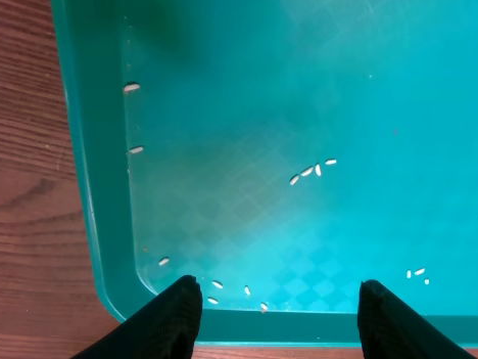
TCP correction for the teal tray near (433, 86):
right by 66 mm / up by 44 mm
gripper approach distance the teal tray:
74 mm
